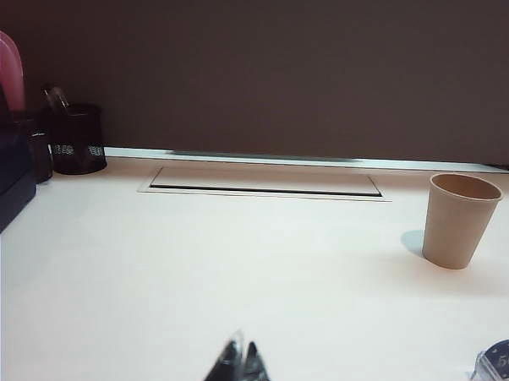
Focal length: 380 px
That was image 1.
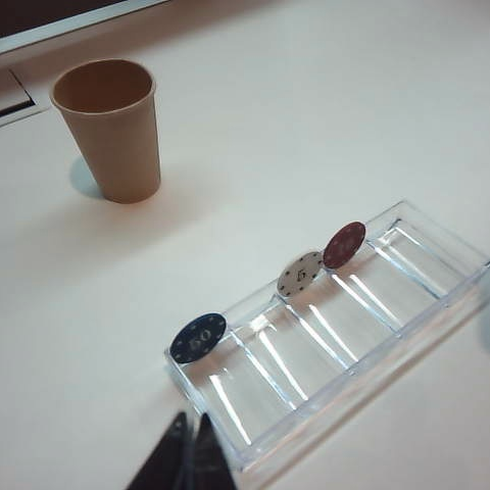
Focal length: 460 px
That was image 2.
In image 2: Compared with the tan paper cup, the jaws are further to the right in the image.
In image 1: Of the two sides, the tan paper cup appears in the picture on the right.
